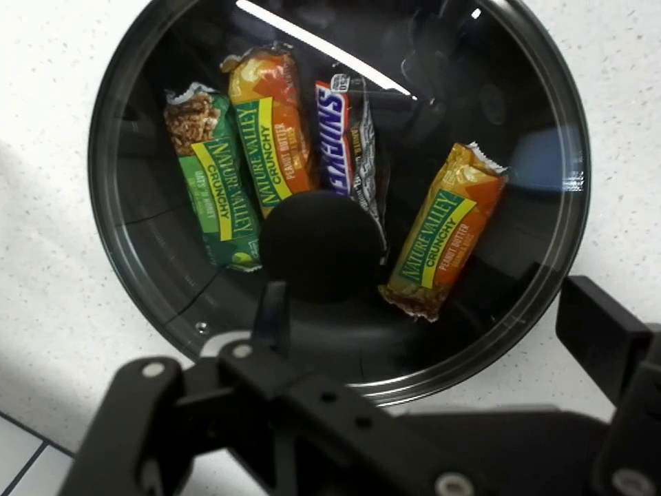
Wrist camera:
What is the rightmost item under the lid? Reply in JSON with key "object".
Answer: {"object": "Nature Valley Crunchy peanut butter bar"}
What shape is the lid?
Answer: The lid is round.
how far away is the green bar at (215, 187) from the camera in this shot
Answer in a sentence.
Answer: The green bar at (215, 187) lies at roughly 321 millimeters from the camera.
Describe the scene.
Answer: Several wrapped snack bars, including Nature Valley Crunchy bars and a Snickers, are seen through a clear lid with a dark round knob. The covered container sits on a pale speckled surface. Black gripper parts are visible along the bottom and right of the view.
